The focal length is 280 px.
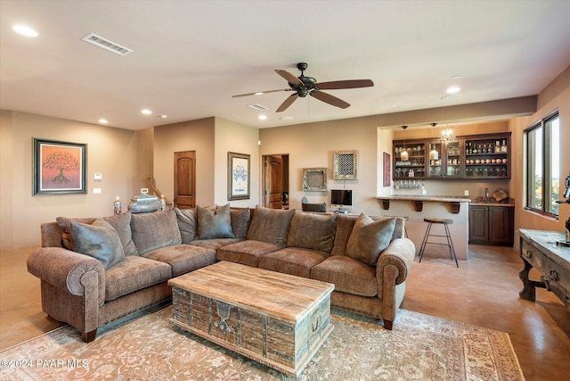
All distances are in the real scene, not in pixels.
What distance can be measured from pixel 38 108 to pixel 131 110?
163 cm

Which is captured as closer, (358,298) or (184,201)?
(358,298)

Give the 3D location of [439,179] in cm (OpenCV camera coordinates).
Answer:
(377, -26, 677)

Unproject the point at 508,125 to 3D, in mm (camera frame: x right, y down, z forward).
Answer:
(4827, -1401, 5980)

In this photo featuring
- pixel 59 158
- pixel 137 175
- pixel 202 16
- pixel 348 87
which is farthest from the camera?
pixel 137 175

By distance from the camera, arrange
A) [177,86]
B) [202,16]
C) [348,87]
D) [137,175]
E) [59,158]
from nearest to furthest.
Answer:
[202,16], [348,87], [177,86], [59,158], [137,175]

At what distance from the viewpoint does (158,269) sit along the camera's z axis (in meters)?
2.79

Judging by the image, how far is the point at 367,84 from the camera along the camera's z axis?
2770 mm

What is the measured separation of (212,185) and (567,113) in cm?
549

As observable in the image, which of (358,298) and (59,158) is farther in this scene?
(59,158)

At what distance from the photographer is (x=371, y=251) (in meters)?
2.80

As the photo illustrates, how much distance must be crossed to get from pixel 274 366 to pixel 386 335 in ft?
3.47

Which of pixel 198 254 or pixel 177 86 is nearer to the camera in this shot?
pixel 198 254

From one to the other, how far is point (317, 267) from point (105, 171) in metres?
6.23

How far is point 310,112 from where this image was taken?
17.7 feet

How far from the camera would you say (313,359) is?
80.6 inches

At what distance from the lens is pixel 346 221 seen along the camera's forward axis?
3379 millimetres

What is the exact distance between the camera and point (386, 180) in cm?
632

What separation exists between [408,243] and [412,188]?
14.6 ft

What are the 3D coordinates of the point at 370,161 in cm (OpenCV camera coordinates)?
(173, -60, 565)

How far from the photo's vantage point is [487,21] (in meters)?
2.34

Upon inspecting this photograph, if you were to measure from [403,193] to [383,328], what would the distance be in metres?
5.26

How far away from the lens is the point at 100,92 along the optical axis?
412cm
